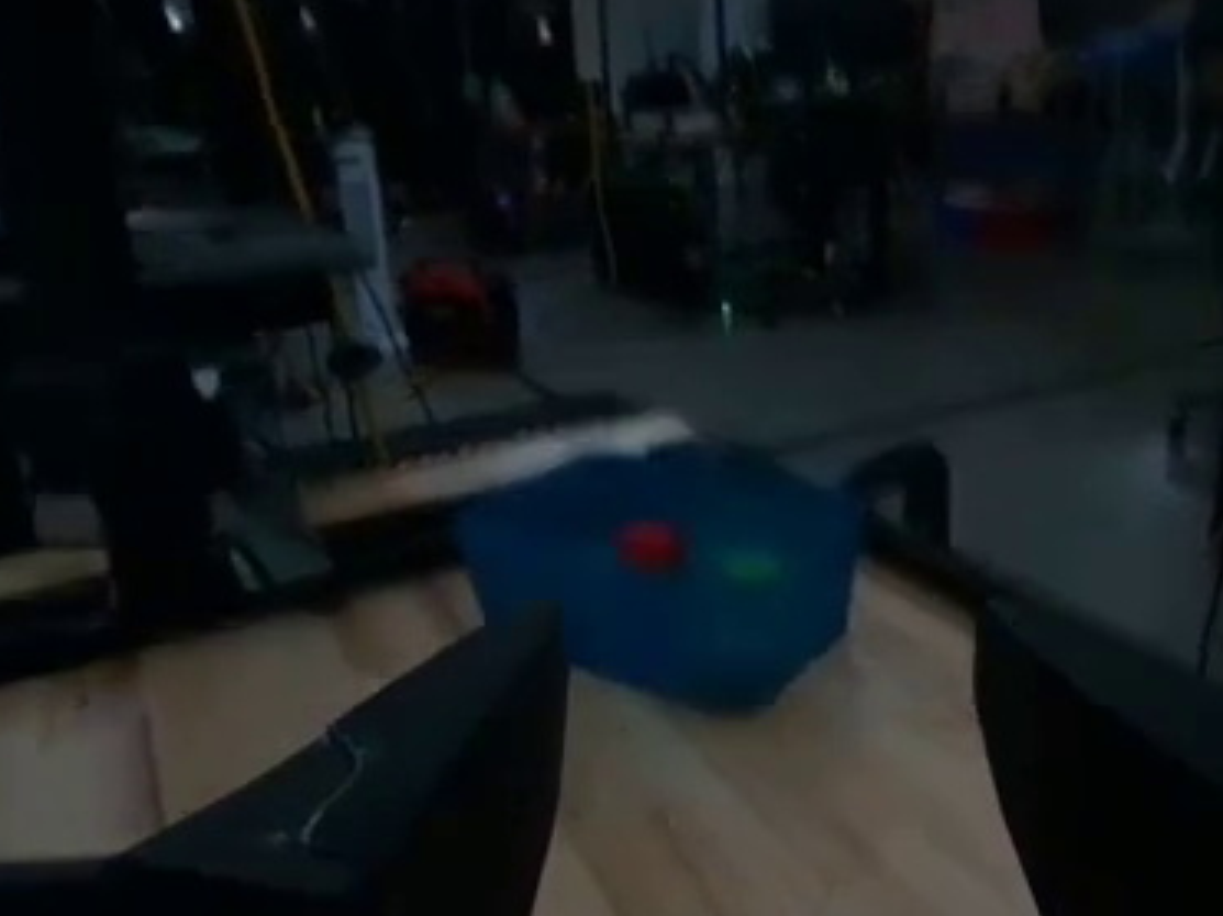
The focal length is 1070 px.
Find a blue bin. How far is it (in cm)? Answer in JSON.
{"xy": [710, 630], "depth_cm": 47.2}
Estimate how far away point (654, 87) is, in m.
5.307
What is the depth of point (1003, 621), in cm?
9.9
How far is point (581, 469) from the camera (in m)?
0.617
